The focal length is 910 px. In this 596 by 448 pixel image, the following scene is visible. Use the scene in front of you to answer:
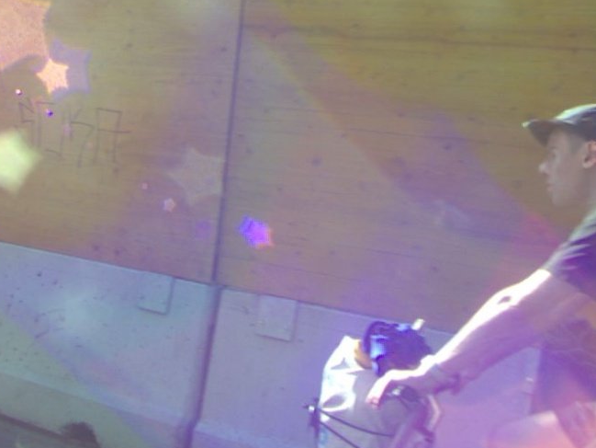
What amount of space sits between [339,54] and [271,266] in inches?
44.2

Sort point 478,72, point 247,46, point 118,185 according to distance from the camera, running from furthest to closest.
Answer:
point 118,185 → point 247,46 → point 478,72

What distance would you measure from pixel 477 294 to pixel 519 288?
186 mm

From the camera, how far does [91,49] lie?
17.2ft

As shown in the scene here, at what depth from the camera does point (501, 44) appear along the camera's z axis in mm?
4553

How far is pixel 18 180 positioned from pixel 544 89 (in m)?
3.03

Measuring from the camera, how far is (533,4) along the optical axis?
448 centimetres

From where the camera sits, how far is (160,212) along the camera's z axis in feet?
16.7

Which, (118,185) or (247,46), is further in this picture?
(118,185)

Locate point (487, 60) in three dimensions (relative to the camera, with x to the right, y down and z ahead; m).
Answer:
(0.88, -0.76, 4.57)

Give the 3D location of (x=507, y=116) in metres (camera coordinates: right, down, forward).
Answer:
(0.96, -0.50, 4.55)

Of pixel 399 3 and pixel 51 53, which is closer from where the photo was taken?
pixel 399 3

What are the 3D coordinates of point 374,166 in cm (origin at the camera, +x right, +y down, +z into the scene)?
(37, -28, 476)

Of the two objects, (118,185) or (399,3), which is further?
(118,185)

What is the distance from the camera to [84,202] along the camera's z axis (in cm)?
530

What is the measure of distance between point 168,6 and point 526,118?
6.48 ft

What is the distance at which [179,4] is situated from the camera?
5.03 meters

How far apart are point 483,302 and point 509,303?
12cm

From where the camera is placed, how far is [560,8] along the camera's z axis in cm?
444

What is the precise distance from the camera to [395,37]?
4678 mm

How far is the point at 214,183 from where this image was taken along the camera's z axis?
4.99 metres

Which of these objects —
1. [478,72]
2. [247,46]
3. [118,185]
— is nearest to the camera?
[478,72]

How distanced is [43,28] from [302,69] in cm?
172
